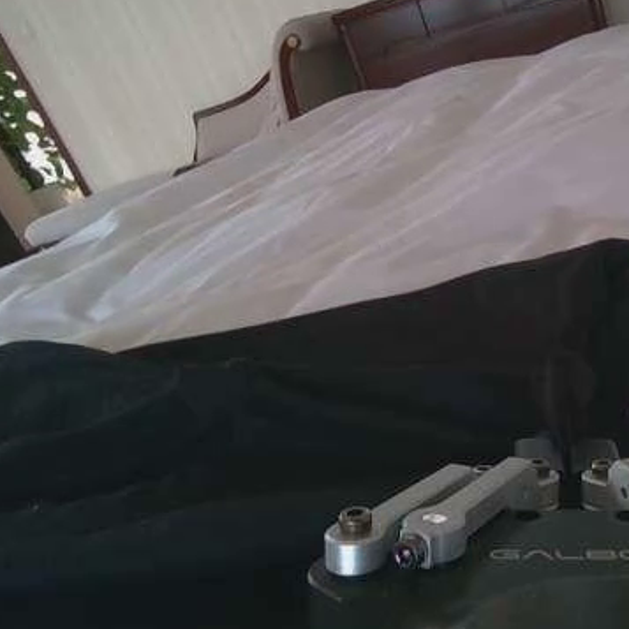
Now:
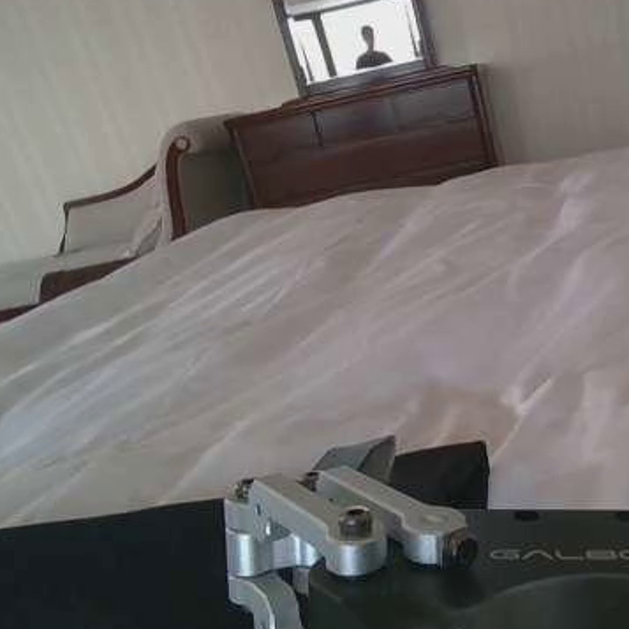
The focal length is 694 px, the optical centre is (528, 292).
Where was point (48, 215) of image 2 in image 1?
[180, 126]
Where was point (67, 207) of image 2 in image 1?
[196, 116]
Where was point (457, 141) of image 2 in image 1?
[567, 20]
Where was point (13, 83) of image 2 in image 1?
out of view
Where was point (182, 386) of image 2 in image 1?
[293, 231]
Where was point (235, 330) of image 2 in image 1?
[345, 181]
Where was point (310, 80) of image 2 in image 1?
out of view
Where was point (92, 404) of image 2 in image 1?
[208, 254]
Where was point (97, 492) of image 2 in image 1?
[209, 322]
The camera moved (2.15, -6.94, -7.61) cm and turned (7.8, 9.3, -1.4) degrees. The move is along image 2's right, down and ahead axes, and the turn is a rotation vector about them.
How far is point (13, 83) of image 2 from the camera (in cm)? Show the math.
Same point in image 1: out of view, so can't triangulate
Estimated depth ~ 348.1 cm
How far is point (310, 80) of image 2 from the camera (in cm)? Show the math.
Same point in image 1: out of view, so can't triangulate
Estimated depth ~ 342.4 cm
